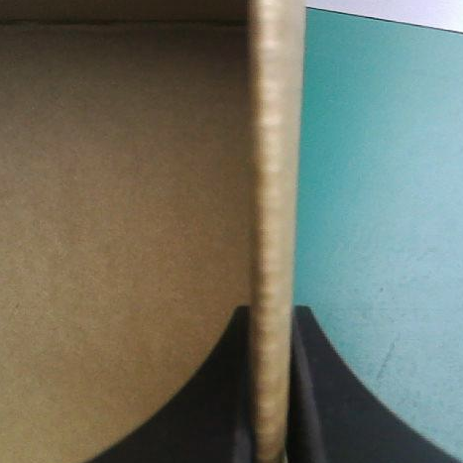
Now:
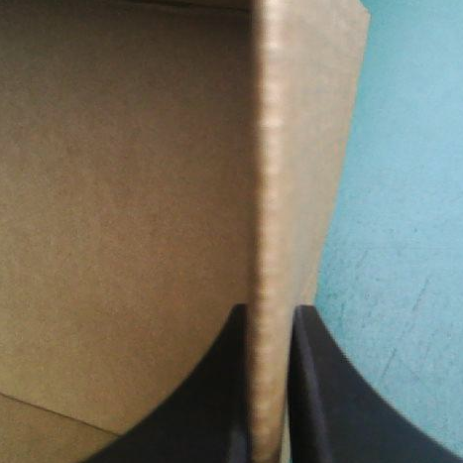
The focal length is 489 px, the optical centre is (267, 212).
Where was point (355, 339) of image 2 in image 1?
hidden
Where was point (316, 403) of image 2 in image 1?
on the gripper
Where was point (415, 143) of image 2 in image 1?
[382, 198]
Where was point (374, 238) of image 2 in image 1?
[338, 299]
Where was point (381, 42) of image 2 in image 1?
[348, 97]
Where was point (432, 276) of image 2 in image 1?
[398, 339]
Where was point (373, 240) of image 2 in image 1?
[337, 301]
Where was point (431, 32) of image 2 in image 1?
[398, 86]
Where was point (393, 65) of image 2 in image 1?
[359, 120]
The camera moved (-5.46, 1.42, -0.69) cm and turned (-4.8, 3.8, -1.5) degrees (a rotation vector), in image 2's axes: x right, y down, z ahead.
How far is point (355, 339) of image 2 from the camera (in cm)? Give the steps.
Match in image 1: hidden, so can't triangulate
Depth by eye ~ 34.7 cm
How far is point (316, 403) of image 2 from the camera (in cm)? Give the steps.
Match in image 1: it moves with the camera, so can't triangulate
Depth by eye ~ 7.8 cm
